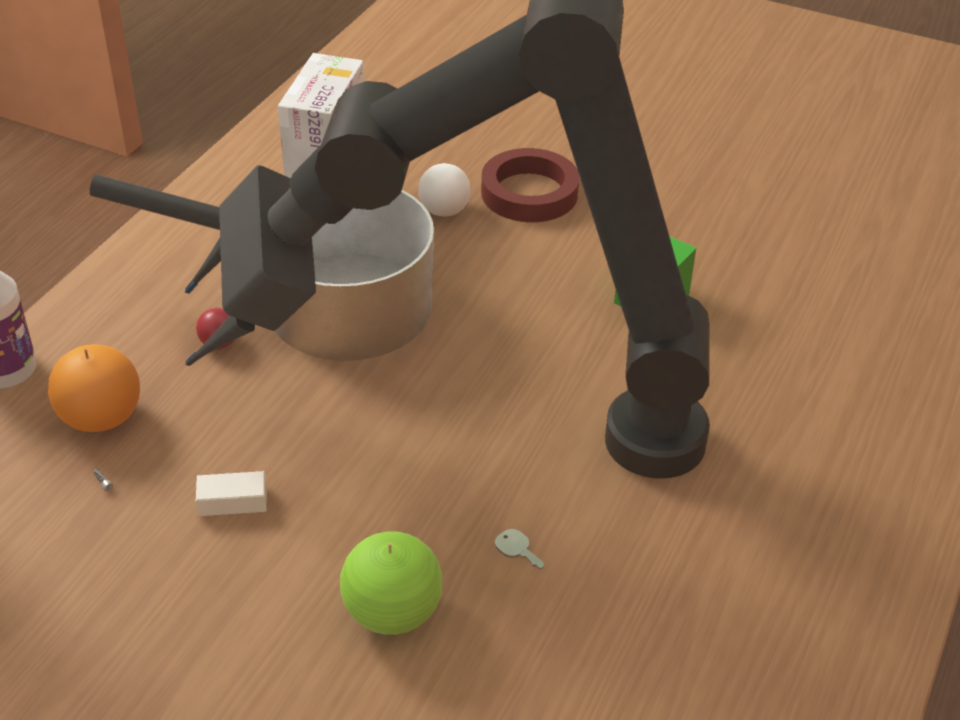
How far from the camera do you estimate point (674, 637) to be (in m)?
1.116

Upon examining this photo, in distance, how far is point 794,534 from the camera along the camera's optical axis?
119.8 centimetres

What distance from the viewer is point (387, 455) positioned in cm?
125.9

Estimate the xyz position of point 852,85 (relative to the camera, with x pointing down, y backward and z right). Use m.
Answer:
(-0.341, -1.738, 0.463)

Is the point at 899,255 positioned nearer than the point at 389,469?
No

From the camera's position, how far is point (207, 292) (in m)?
1.423

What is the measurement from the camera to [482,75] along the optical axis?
1.012 m

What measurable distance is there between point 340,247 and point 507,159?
0.758 feet

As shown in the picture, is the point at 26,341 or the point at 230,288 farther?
the point at 26,341

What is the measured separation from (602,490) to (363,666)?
27.3cm

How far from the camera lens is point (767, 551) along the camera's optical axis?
3.882 ft

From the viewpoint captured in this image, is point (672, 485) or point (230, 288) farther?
point (672, 485)

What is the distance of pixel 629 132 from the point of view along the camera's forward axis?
1.039 metres

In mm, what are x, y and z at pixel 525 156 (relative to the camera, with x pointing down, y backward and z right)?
(-228, -1571, 51)

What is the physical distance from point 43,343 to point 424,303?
0.373 m

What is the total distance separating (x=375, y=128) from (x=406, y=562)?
0.331m

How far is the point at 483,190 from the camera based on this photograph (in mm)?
1537
